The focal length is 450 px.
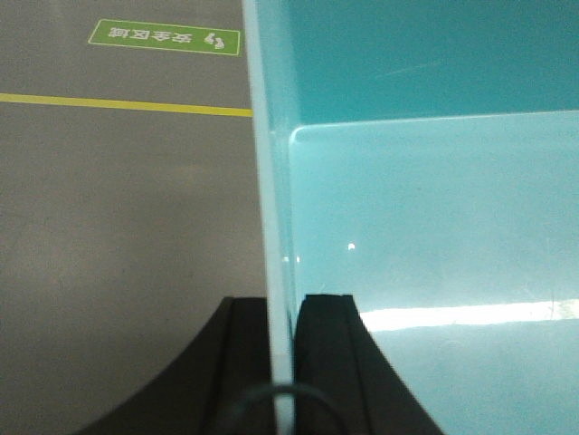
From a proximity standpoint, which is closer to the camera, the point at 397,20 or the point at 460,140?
the point at 397,20

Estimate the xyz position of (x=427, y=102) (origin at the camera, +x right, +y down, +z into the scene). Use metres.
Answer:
(0.078, -0.050, 0.238)

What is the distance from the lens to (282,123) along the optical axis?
15.8 cm

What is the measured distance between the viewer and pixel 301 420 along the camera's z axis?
2.84 inches

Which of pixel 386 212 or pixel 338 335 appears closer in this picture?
pixel 338 335

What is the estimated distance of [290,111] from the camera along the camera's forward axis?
0.659 feet

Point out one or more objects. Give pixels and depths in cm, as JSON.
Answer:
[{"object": "blue bin", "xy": [434, 227], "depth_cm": 20.7}]

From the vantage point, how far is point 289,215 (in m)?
0.188

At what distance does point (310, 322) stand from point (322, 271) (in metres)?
0.103

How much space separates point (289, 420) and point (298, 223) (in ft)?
0.438

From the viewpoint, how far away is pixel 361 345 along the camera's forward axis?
0.087m

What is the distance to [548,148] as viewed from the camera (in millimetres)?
253

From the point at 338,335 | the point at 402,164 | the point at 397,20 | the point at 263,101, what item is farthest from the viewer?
the point at 402,164

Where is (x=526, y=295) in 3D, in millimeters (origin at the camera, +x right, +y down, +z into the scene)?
(109, 43, 199)

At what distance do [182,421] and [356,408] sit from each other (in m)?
0.027

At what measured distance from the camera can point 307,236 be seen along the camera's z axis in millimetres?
202

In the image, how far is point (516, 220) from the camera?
0.709 feet
